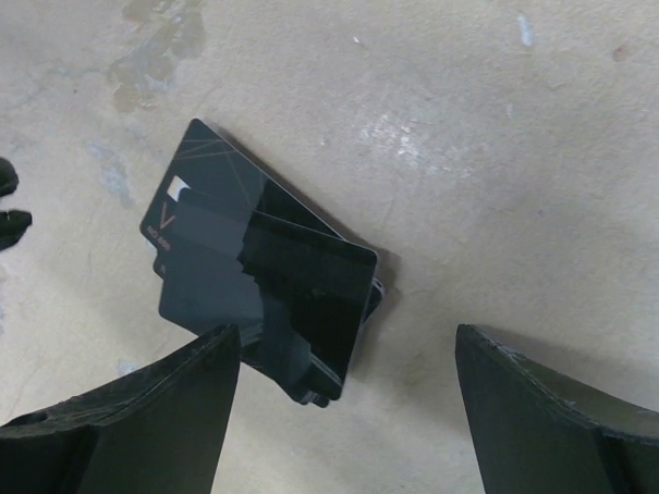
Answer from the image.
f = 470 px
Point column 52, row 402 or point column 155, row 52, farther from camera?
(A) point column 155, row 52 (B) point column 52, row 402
(B) point column 52, row 402
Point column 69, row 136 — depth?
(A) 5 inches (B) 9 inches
(B) 9 inches
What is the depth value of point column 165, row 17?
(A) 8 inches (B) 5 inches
(A) 8 inches
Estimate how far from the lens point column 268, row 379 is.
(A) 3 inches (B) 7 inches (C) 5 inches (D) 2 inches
(B) 7 inches
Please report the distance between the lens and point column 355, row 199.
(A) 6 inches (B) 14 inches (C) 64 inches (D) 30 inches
(A) 6 inches
